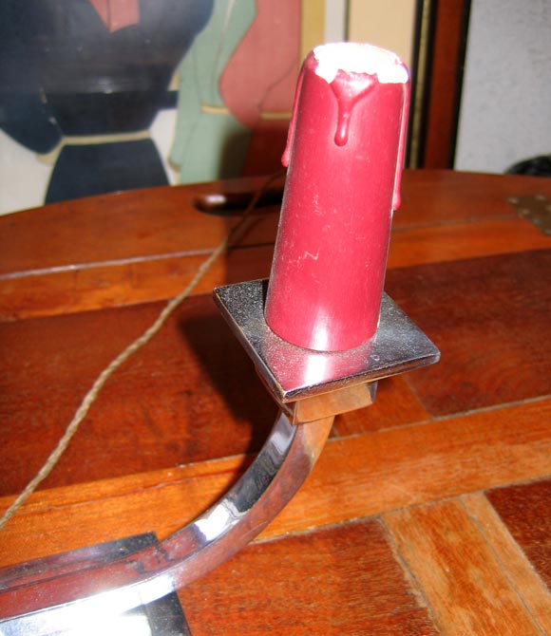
Relative to the camera, point 354,224 sits at a depth of thirty centimetres.
Judging by eye, the chromed square base plate is thirty-one centimetres from the camera.
Relative to point 320,364, point 159,522 is further back by eight centimetres.
The real-world distance between point 159,522 and point 332,383 is approximately twelve centimetres.
The depth of the red candle at pixel 339,197 is thirty centimetres.
Along the camera's viewing axis, point 332,383 is thirty-one centimetres out.
